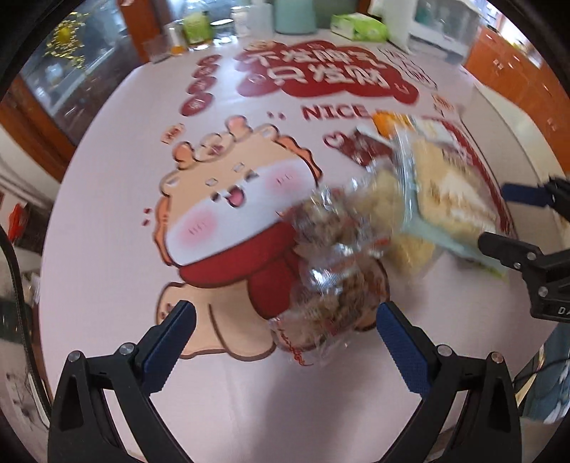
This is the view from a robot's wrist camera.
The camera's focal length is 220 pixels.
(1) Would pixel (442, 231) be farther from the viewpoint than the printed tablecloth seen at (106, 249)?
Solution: nope
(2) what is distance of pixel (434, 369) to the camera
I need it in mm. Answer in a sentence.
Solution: Pixel (434, 369) has a depth from the camera of 54 millimetres.
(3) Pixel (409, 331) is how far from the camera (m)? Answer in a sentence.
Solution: Pixel (409, 331) appears at a camera distance of 0.075 metres.
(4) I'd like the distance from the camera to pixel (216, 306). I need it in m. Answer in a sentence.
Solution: Along the camera's viewing axis, pixel (216, 306) is 0.163 metres out.
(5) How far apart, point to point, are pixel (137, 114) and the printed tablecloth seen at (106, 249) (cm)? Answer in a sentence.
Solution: Going straight from pixel (137, 114) to the printed tablecloth seen at (106, 249) covers 25.0 centimetres.
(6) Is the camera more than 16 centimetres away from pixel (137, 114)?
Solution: yep
